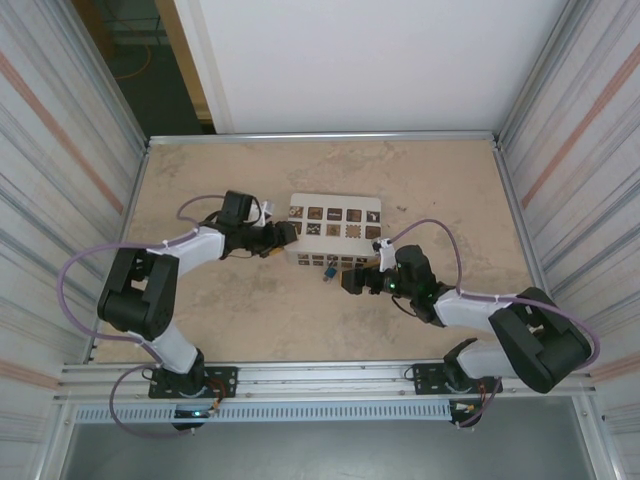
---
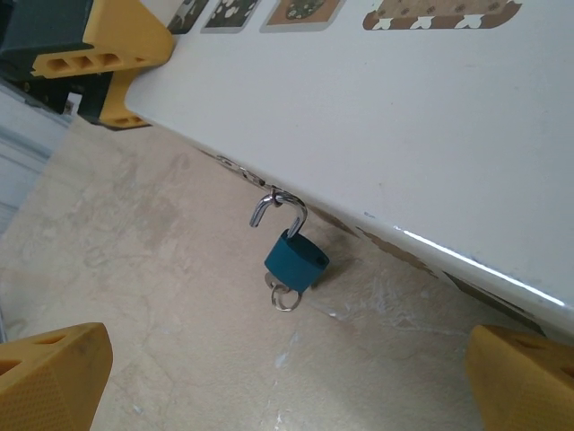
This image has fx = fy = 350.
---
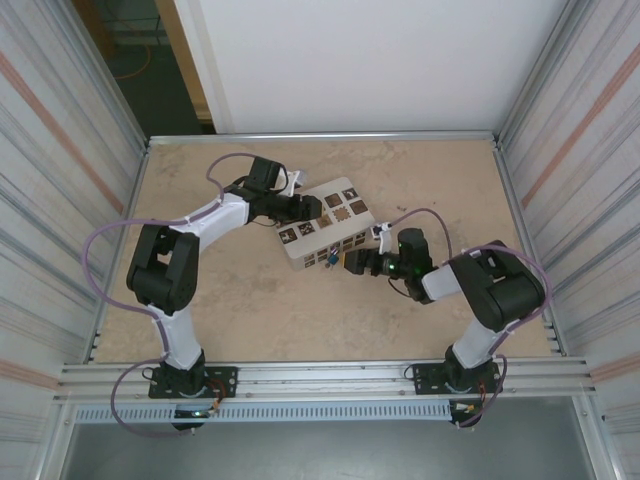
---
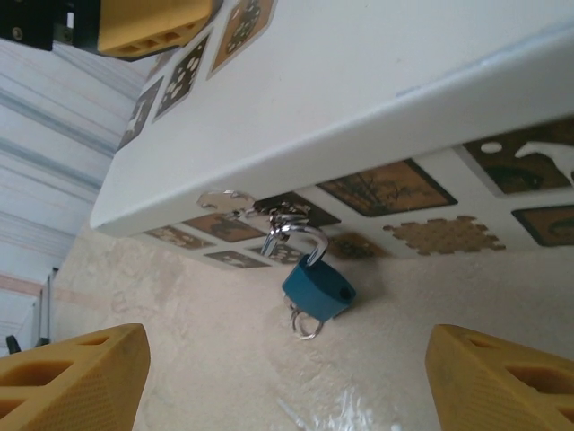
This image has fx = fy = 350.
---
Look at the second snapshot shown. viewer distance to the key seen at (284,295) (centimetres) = 18.3
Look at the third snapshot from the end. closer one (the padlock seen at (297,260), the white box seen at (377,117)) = white box
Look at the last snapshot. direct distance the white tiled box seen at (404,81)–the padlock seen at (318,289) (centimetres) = 9.0
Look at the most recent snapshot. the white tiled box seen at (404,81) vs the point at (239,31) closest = white tiled box seen at (404,81)
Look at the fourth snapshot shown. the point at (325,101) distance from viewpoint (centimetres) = 6.9
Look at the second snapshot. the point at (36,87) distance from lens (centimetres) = 19.6
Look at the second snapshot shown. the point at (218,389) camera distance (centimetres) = 18.4
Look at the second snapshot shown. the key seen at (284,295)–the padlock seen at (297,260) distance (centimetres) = 3.9
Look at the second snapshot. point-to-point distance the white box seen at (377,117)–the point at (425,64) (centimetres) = 1.6
